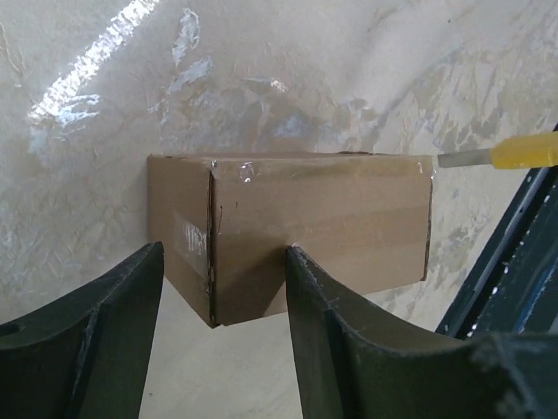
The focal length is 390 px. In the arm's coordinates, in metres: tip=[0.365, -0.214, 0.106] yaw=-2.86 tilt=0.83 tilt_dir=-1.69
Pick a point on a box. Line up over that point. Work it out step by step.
Box: pixel (228, 214)
Spot straight below the gripper: (222, 252)
Gap right in the picture ≈ -0.003 m
Gap up in the picture ≈ 0.016 m
Picture right, in the arm's axes = (cos(yaw), sin(yaw)) = (cos(-2.86), sin(-2.86)) = (-0.961, -0.278)
Picture up, in the arm's axes = (-sin(yaw), cos(yaw)) = (0.278, -0.961)
Move = gap right × picture right + gap up × picture up = -0.003 × (-0.961, -0.278) + 0.016 × (0.278, -0.961) = (0.007, -0.015) m
Goal = tip + move = (0.365, -0.214) + (0.007, -0.015) = (0.372, -0.229) m
Distance to move = √(0.007² + (-0.015)²) = 0.017 m
Lined up to begin with (within 0.02 m)? 0.017 < 0.02, so yes
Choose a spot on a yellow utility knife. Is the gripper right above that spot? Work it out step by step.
Yellow utility knife: pixel (532, 150)
Spot straight below the gripper: (222, 252)
Gap right in the picture ≈ 0.128 m
Gap up in the picture ≈ 0.040 m
Picture right, in the arm's axes = (cos(yaw), sin(yaw)) = (cos(-2.86), sin(-2.86)) = (-0.961, -0.278)
Picture up, in the arm's axes = (-sin(yaw), cos(yaw)) = (0.278, -0.961)
Move = gap right × picture right + gap up × picture up = 0.128 × (-0.961, -0.278) + 0.040 × (0.278, -0.961) = (-0.112, -0.074) m
Goal = tip + move = (0.365, -0.214) + (-0.112, -0.074) = (0.253, -0.288) m
Distance to move = √((-0.112)² + (-0.074)²) = 0.134 m
Lined up (within 0.02 m)? 0.134 ≥ 0.02, so no
